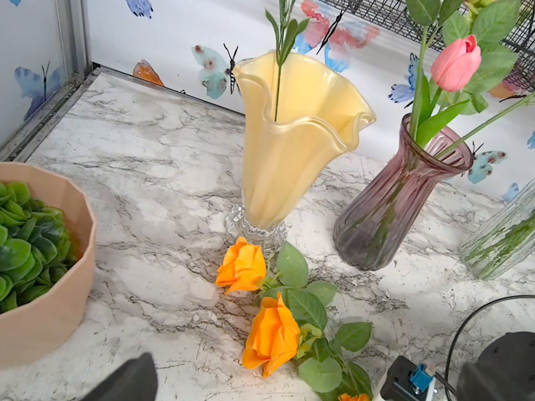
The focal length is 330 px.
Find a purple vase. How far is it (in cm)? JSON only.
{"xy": [374, 224], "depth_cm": 44.7}
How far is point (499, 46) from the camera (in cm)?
38.5
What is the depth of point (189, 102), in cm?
60.9
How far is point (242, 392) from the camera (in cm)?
33.9
